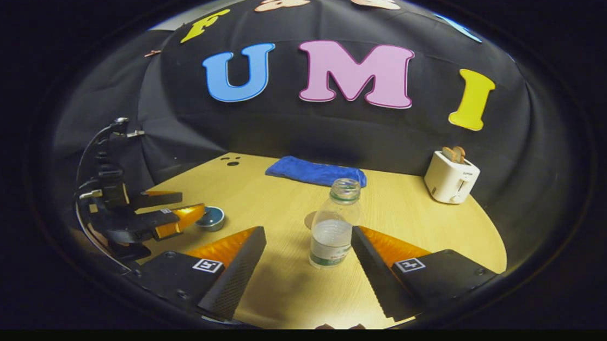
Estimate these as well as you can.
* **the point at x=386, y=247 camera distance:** 10 centimetres.
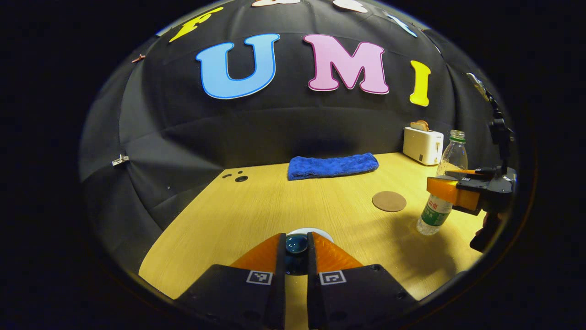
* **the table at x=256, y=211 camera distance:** 35 centimetres.
